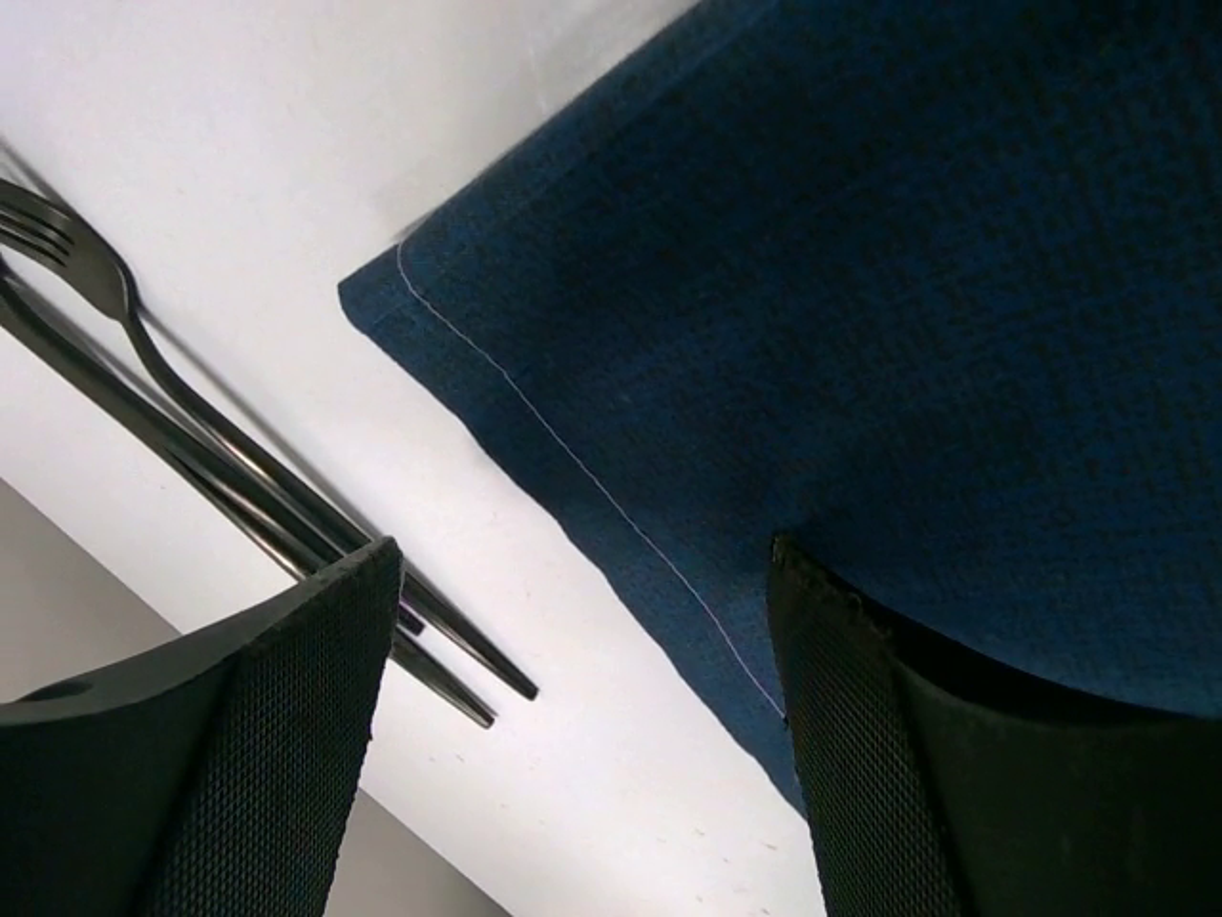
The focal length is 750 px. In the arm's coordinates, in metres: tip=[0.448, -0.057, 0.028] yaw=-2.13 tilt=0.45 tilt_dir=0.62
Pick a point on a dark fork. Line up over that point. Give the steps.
Dark fork: pixel (48, 234)
Spot straight below the gripper: (594, 528)
Error right in the image: about -0.148 m
Error up in the image: about 0.035 m
Image right, in the arm's axes = (cos(yaw), sin(yaw)) = (cos(-2.13), sin(-2.13)) = (-0.531, -0.848)
Image up, in the arm's axes = (-sin(yaw), cos(yaw)) = (0.848, -0.531)
Move = error right * image right + error up * image up = -0.148 * (-0.531, -0.848) + 0.035 * (0.848, -0.531) = (0.108, 0.107) m
New position = tip + move = (0.448, -0.057) + (0.108, 0.107) = (0.556, 0.050) m
Length of the move = sqrt(0.108^2 + 0.107^2) = 0.152 m
Already lined up (within 0.02 m)? 0.152 >= 0.02, so no
